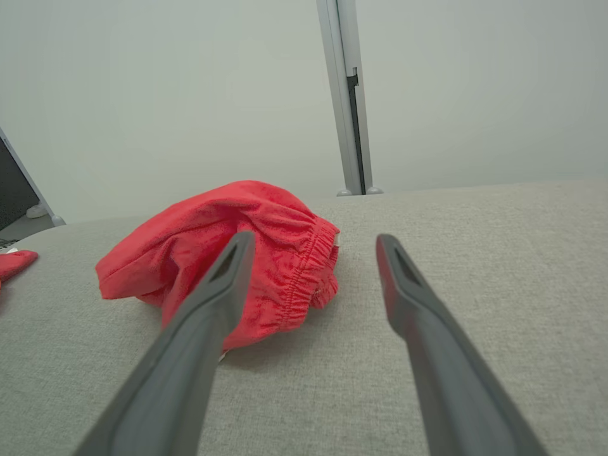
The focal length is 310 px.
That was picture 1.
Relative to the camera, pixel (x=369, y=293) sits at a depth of 245 millimetres.
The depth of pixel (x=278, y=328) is 185 millimetres.
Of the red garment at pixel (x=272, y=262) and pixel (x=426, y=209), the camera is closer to the red garment at pixel (x=272, y=262).
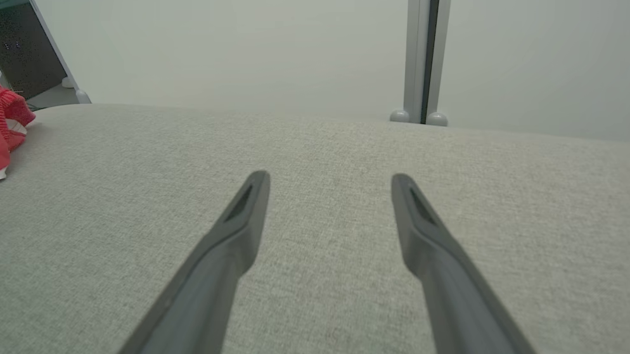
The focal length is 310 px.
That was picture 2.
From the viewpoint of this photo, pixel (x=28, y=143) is 369 millimetres away.
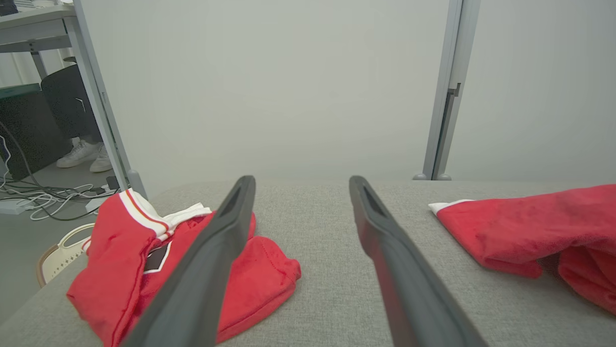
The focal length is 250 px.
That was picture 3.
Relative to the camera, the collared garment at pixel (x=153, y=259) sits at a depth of 228 millimetres.
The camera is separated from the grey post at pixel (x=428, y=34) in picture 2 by 507 millimetres.
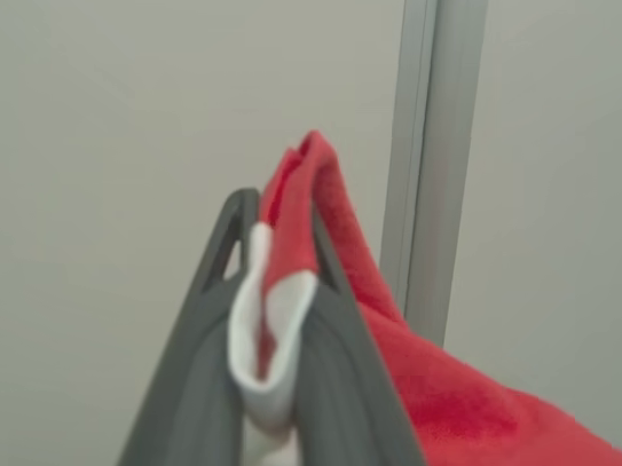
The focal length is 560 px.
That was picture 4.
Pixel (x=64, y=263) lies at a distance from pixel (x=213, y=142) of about 129 millimetres.
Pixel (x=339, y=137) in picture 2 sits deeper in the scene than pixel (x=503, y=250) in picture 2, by 134 millimetres.
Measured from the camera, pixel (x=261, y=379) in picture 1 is 203 millimetres away.
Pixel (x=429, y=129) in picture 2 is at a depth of 313 millimetres.
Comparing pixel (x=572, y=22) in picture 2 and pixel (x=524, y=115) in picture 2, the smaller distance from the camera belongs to pixel (x=572, y=22) in picture 2.
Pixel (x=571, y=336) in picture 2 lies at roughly 128 millimetres from the camera.
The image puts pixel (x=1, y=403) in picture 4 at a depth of 384 millimetres.
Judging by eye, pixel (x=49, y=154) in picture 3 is 1425 millimetres from the camera.
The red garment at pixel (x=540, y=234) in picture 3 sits 210 millimetres from the camera.
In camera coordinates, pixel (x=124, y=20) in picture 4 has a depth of 343 millimetres.
